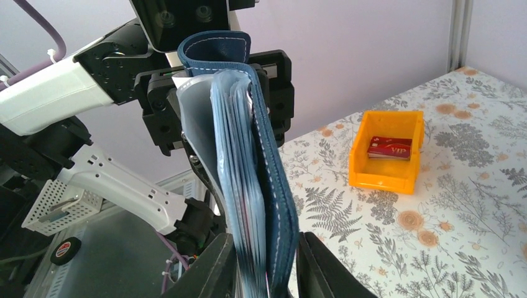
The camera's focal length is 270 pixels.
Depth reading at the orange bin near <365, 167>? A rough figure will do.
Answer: roughly 599 mm
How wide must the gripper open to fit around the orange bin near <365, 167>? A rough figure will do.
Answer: roughly 123 mm
